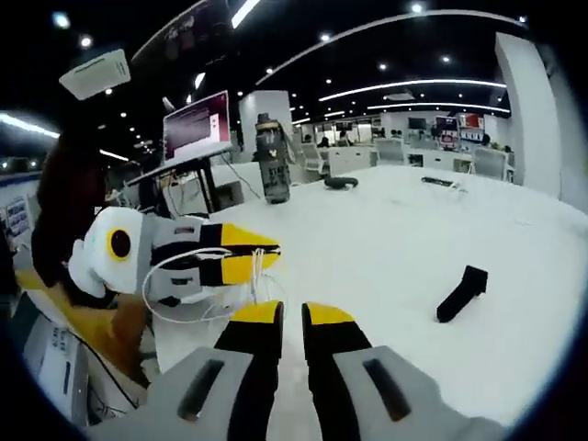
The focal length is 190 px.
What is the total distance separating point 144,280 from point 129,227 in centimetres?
5.0

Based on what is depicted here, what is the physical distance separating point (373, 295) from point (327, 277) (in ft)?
0.189

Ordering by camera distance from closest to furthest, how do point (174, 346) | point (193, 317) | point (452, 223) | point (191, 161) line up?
1. point (174, 346)
2. point (193, 317)
3. point (452, 223)
4. point (191, 161)

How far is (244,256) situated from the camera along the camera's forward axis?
5.76 inches

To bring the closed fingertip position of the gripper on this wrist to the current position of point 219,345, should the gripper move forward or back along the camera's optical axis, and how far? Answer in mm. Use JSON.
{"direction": "back", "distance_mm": 62}

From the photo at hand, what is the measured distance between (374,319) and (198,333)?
162 millimetres

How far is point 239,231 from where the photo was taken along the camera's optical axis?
15.6cm

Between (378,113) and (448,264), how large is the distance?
19.506ft

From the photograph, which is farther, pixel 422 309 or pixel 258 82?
pixel 258 82

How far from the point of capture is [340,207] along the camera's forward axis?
1.436ft

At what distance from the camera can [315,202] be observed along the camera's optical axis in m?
0.493

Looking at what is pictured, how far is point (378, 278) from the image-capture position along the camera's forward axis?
19.2 centimetres

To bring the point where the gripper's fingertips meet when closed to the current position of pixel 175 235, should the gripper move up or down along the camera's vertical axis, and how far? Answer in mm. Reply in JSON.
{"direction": "up", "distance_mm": 40}

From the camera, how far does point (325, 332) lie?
0.243ft

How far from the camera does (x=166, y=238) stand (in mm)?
157

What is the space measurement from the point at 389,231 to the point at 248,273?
0.246m

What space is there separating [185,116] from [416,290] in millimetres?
940

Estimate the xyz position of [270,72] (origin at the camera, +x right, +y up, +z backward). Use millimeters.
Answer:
(-486, 3197, -3322)

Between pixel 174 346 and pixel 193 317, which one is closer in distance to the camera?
pixel 174 346

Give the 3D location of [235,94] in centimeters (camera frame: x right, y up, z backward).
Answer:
(-152.6, 332.9, -424.3)

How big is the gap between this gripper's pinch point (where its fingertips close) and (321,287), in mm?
74

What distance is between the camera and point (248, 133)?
4.475 m

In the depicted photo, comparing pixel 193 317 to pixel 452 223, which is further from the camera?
pixel 452 223

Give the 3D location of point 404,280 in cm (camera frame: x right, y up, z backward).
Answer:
(12.2, -6.7, -17.9)

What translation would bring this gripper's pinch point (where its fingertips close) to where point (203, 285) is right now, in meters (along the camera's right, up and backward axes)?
(-0.084, 0.001, -0.013)

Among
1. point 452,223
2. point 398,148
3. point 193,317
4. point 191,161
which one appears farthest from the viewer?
point 398,148

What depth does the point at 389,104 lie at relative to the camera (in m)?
4.438
